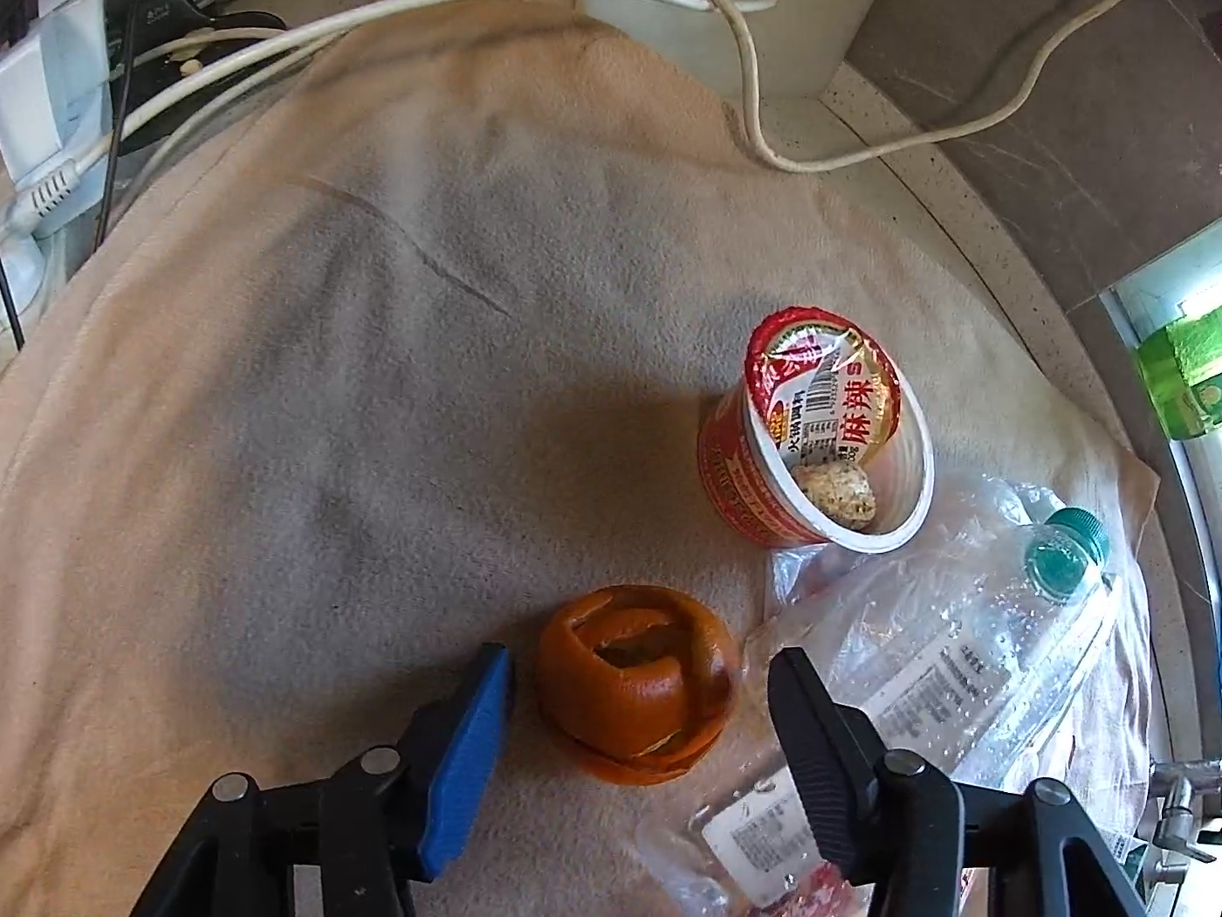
Operator: How wide must the gripper open to fit around the orange peel? I need it in m.
Robot: approximately 0.044 m
